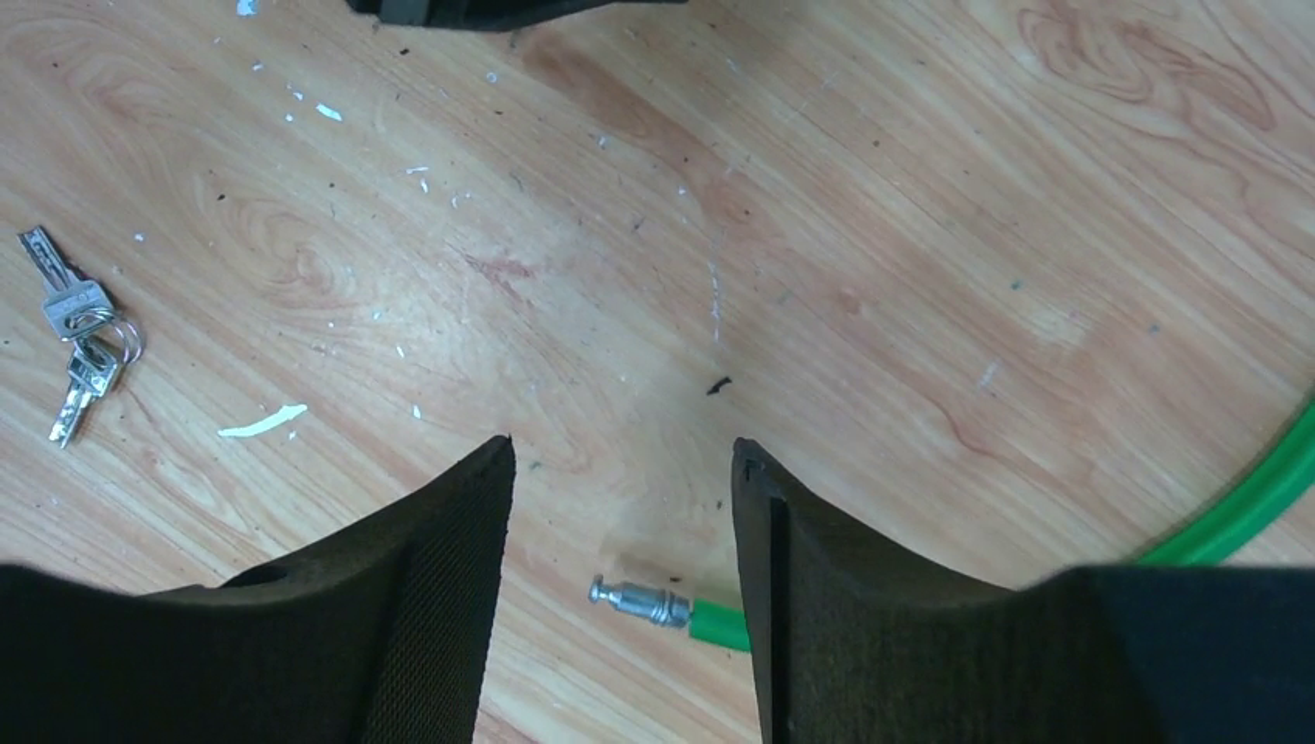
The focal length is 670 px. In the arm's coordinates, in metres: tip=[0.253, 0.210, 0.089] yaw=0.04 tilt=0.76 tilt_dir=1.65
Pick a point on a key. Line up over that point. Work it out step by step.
Key: pixel (93, 363)
Spot straight below the gripper: (642, 404)
Gap right in the image ≈ -0.188 m
Gap up in the image ≈ 0.013 m
Image right, in the arm's axes = (cos(yaw), sin(yaw)) = (cos(0.04), sin(0.04)) = (0.999, 0.040)
Image up, in the arm's axes = (-sin(yaw), cos(yaw)) = (-0.040, 0.999)
Move = gap right × image right + gap up × image up = -0.188 × (0.999, 0.040) + 0.013 × (-0.040, 0.999) = (-0.188, 0.005) m
Target = tip + move = (0.253, 0.210) + (-0.188, 0.005) = (0.065, 0.215) m
Length of the move = √((-0.188)² + 0.005²) = 0.188 m
Lined up already (within 0.02 m)? 0.188 ≥ 0.02, so no
